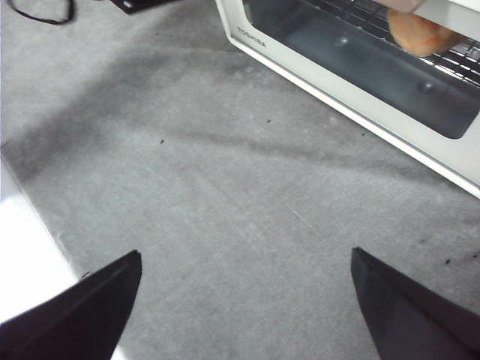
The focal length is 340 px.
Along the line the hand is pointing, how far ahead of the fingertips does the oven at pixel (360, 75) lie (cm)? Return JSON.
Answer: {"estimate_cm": 26.4}
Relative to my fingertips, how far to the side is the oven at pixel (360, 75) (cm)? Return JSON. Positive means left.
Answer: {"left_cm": -11.9}
